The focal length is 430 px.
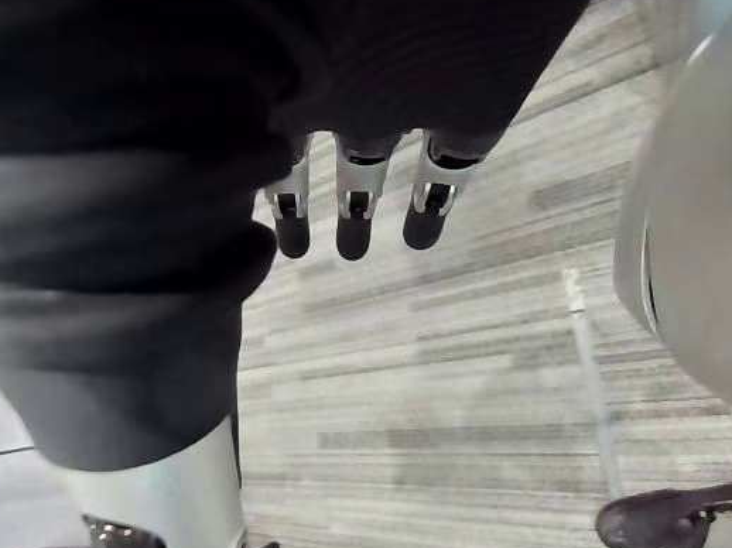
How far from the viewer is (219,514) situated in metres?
0.069

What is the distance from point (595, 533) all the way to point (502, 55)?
0.656 m

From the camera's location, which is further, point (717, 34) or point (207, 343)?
point (717, 34)

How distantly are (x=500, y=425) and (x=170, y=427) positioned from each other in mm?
627

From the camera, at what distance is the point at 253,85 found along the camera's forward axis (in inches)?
2.06

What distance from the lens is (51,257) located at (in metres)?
0.045

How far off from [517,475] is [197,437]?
639mm

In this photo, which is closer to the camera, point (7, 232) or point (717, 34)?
point (7, 232)

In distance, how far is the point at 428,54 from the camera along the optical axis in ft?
0.231

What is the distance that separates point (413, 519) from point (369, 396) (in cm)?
20.7

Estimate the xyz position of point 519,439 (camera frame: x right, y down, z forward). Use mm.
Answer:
(214, 233, 598)

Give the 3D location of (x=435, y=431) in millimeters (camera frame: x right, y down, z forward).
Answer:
(110, 249, 669)

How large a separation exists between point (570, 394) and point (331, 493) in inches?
18.53

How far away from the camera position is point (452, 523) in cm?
64.9

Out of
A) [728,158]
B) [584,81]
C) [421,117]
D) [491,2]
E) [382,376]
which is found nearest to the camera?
[491,2]

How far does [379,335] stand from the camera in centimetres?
73.0

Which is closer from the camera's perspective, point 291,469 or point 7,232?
point 7,232

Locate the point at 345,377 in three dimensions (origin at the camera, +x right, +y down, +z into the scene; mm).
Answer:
(-38, 189, 767)

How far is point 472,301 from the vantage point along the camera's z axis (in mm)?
642

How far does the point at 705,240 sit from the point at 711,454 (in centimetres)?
49.2

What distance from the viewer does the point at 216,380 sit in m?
0.065

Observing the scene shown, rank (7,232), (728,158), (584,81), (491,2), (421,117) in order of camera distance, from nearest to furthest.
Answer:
(7,232), (491,2), (421,117), (728,158), (584,81)

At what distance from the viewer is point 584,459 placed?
55.4 cm
